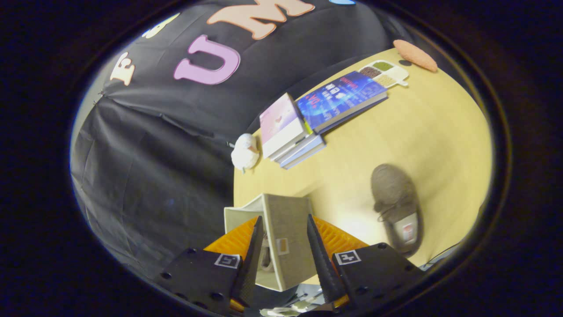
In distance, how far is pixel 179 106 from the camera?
61.3 cm

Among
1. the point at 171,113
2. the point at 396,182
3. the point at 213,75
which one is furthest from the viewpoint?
the point at 171,113

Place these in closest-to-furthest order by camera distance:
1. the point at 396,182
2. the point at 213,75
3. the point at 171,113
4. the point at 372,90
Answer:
the point at 396,182 → the point at 372,90 → the point at 213,75 → the point at 171,113

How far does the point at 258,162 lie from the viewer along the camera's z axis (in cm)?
63.4

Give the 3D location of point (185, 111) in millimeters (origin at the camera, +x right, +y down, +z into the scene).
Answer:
(-593, -363, 653)

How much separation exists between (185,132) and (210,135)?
175 millimetres

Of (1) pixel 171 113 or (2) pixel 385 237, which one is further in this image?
(1) pixel 171 113

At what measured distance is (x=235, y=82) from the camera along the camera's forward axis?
1.883ft

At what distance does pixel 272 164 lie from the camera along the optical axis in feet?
1.832

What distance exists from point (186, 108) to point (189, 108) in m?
0.025

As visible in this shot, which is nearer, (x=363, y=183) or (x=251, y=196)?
(x=363, y=183)

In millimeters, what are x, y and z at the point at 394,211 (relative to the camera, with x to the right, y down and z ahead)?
(195, 96, 190)

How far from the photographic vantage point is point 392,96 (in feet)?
0.957

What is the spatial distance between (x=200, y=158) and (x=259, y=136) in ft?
1.359

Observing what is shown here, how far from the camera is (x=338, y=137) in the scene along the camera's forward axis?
1.288ft

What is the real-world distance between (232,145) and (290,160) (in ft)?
2.188

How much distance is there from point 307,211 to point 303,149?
0.202 m

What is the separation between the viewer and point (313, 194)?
1.277 ft

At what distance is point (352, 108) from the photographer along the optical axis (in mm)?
330

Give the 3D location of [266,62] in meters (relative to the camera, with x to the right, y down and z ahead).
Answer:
(-0.082, -0.524, 0.490)

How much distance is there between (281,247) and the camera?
0.723ft

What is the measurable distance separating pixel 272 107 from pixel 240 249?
21.47 inches
